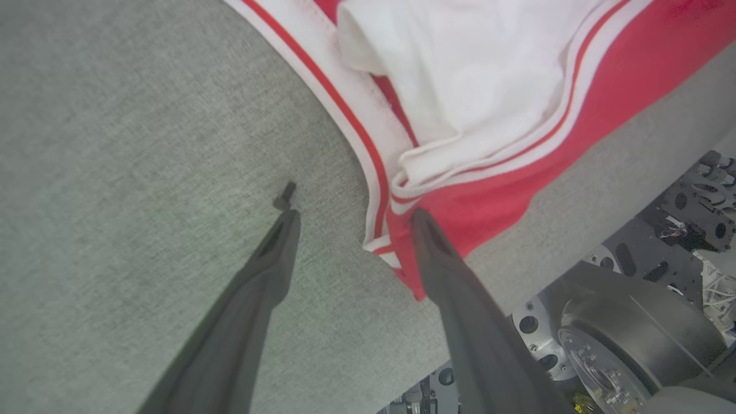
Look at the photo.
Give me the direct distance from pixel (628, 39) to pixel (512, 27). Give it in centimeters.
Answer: 6.0
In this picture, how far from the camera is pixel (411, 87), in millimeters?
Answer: 107
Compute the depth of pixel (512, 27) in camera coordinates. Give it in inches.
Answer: 4.6
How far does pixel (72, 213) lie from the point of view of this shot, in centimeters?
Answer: 10.9
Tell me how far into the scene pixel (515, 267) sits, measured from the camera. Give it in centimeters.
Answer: 14.7
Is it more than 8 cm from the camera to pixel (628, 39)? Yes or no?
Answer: Yes.
